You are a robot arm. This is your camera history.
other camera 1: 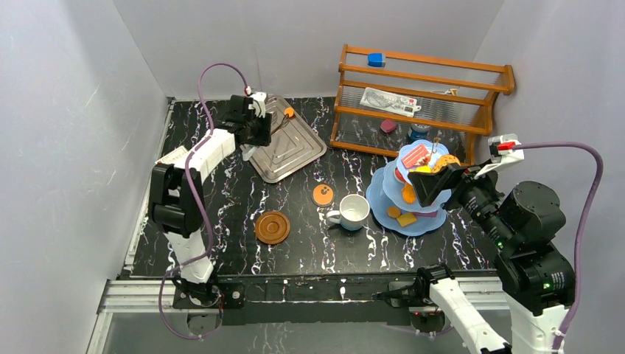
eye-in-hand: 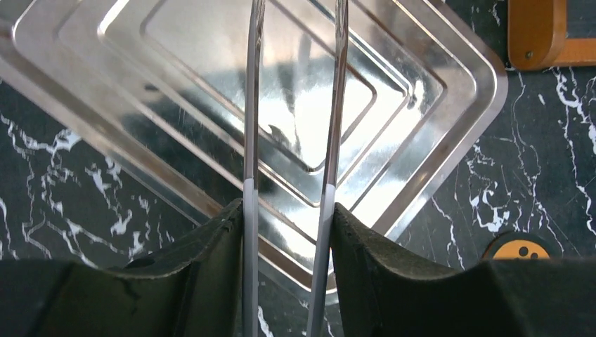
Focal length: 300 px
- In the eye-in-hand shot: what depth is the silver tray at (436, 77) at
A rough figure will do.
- From where the picture was taken, the silver tray at (436, 77) is about 25 centimetres away.
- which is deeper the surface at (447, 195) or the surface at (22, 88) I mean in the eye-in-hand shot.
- Of the surface at (447, 195) and the surface at (22, 88), the more distant from the viewpoint is the surface at (447, 195).
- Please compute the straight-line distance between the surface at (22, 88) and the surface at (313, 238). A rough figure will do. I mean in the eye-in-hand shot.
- A straight line from the surface at (22, 88) to the surface at (313, 238) would be 24 centimetres long.
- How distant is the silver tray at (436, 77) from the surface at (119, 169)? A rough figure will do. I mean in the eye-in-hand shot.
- As the crow flies, the surface at (119, 169) to the silver tray at (436, 77) is 27 centimetres.
